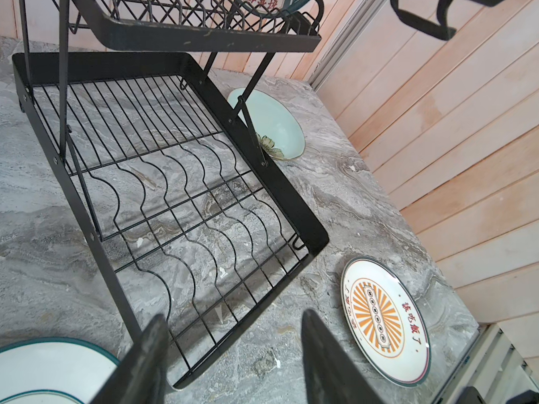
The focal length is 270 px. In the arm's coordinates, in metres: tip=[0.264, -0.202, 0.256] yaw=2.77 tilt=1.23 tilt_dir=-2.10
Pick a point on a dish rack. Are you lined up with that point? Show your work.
Dish rack: pixel (200, 227)
Spot straight below the gripper: (127, 394)
Error right in the image ~ 0.058 m
Error up in the image ~ 0.184 m
Image right, in the arm's axes = (cos(yaw), sin(yaw)) = (cos(2.77), sin(2.77)) = (-0.932, 0.363)
Image up, in the arm's axes = (-sin(yaw), cos(yaw)) = (-0.363, -0.932)
Move = error right * image right + error up * image up = 0.058 * (-0.932, 0.363) + 0.184 * (-0.363, -0.932) = (-0.121, -0.150) m
Goal = tip + move = (0.264, -0.202) + (-0.121, -0.150) = (0.143, -0.352) m
Distance to move = sqrt((-0.121)**2 + (-0.150)**2) = 0.193 m
Lined up (within 0.02 m)? 0.193 >= 0.02, so no
